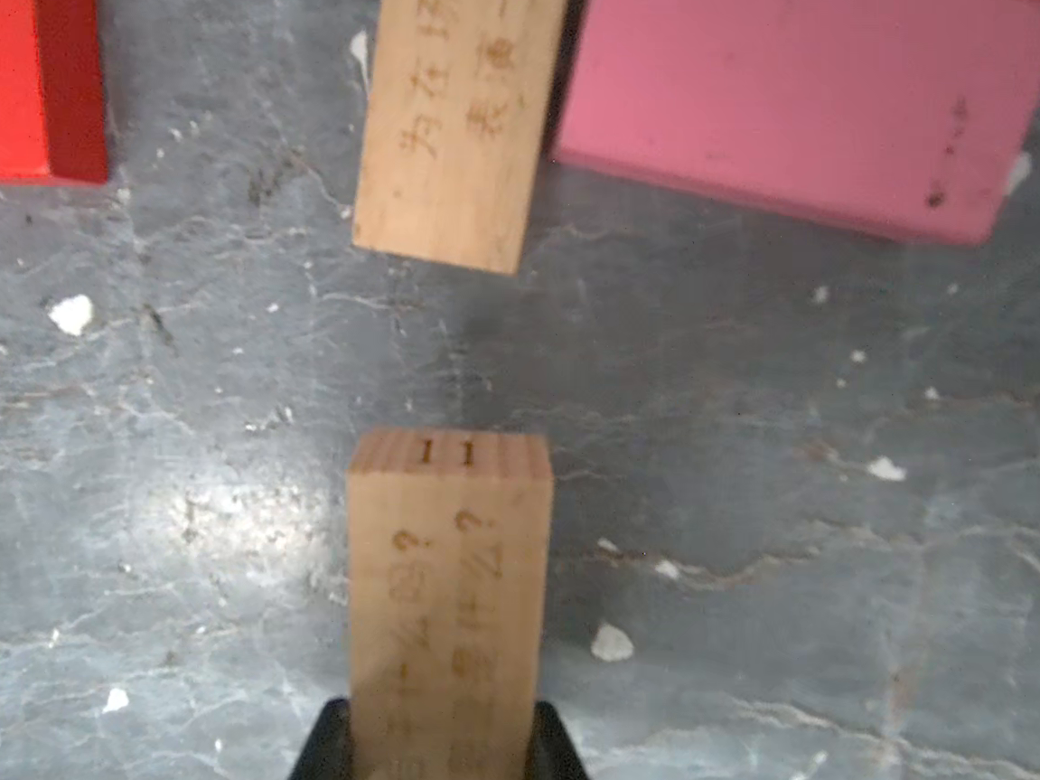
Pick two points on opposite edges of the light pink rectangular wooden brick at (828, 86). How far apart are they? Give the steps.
True span ≈ 6.2 cm
Edges: (582, 30), (1026, 132)
Span in the image = sqrt((1026 - 582)^2 + (132 - 30)^2) = 456 px
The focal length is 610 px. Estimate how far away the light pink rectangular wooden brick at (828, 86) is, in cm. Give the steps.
Distance = focal length * true span / span in the image = 610 * 6.2 / 456 = 8.3 cm
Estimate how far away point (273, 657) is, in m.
0.120
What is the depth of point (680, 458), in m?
0.109
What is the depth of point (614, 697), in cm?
11.9
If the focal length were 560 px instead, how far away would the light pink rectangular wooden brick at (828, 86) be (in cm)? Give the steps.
Distance = focal length * true span / span in the image = 560 * 6.2 / 456 = 7.6 cm
